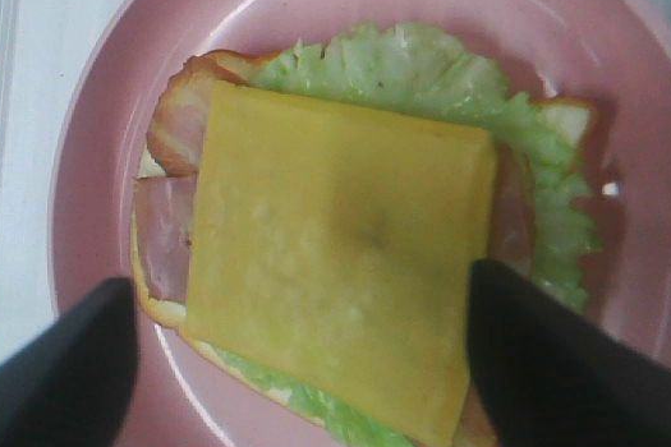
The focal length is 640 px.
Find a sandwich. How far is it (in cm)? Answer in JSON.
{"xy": [325, 185], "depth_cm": 16.4}
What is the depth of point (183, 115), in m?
0.198
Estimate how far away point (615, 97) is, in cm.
15.8
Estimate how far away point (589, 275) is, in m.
0.166
